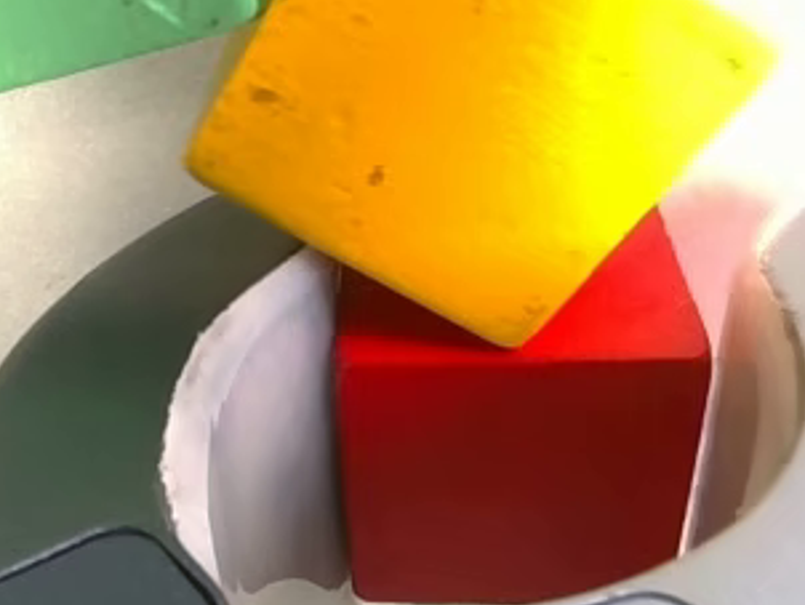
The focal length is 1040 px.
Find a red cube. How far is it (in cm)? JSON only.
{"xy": [523, 441], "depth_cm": 11.2}
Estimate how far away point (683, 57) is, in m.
0.090
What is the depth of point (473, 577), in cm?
12.4
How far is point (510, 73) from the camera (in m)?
0.092
